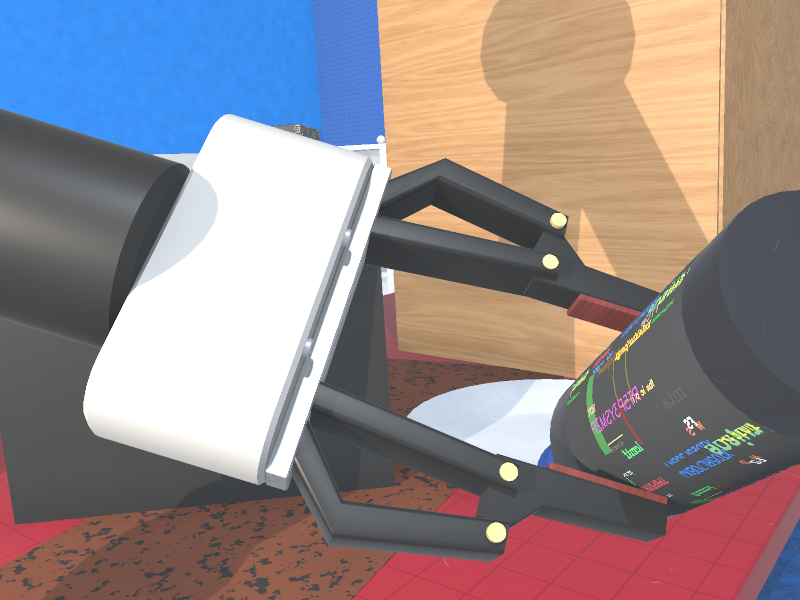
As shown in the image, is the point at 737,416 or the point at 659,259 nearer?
the point at 737,416

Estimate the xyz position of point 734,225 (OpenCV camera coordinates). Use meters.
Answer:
(0.065, -0.015, 0.149)

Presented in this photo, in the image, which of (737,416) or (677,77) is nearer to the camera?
(737,416)

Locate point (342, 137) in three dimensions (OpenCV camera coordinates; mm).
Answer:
(-350, -988, 4626)

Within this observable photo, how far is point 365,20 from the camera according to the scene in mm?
4299

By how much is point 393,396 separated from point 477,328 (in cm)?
17.2

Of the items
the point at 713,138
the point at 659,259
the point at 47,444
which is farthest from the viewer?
the point at 659,259

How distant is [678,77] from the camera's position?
75.6 centimetres

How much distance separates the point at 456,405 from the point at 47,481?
1.239 ft

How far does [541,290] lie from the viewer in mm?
221

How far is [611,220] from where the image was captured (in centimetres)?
83.0

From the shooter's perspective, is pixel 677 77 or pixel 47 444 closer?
pixel 47 444

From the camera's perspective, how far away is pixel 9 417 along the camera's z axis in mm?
582

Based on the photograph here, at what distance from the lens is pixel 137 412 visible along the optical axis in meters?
0.18

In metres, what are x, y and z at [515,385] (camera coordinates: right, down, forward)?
(0.123, 0.091, 0.808)

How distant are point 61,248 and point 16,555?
459 mm

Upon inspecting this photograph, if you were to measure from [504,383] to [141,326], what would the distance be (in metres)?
0.66

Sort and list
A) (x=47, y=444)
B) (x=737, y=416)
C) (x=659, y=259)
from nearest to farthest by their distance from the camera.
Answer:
(x=737, y=416)
(x=47, y=444)
(x=659, y=259)

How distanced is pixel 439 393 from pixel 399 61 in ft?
1.43

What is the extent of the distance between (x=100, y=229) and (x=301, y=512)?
444mm

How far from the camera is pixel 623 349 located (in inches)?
7.29

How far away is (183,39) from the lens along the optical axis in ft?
13.50

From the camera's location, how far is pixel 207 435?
17.7cm
